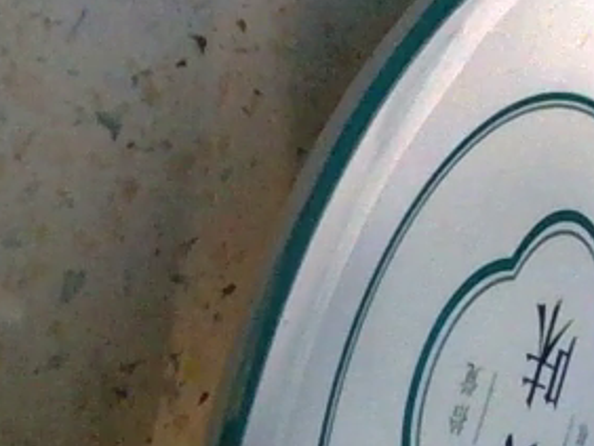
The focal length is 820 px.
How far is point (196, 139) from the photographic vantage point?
96mm

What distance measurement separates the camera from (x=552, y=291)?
154 millimetres

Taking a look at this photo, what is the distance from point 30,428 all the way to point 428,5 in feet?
0.21

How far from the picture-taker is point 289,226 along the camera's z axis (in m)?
0.08

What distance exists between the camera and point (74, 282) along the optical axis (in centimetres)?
8.5

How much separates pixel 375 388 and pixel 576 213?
0.06 m

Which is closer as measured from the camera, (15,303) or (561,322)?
(15,303)

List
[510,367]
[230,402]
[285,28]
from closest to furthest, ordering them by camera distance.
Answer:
1. [230,402]
2. [285,28]
3. [510,367]

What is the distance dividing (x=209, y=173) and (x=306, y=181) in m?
0.02

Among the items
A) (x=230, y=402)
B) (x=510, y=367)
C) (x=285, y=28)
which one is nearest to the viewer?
(x=230, y=402)

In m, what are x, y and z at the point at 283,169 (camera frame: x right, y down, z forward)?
(-0.002, -0.007, 0.107)

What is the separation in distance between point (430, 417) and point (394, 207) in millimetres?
37

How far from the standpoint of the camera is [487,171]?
13.2 cm

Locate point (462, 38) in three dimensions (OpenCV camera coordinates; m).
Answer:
(0.020, -0.022, 0.103)

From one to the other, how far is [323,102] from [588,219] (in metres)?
0.07

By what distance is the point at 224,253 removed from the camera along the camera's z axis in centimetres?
10.1

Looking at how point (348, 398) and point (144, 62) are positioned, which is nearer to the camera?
point (144, 62)

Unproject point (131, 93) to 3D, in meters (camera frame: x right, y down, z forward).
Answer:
(-0.018, -0.014, 0.089)

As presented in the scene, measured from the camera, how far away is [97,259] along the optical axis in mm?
87

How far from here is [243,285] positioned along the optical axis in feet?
0.34

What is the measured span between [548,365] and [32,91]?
0.11m

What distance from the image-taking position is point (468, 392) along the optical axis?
0.14m

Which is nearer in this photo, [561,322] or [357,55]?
[357,55]
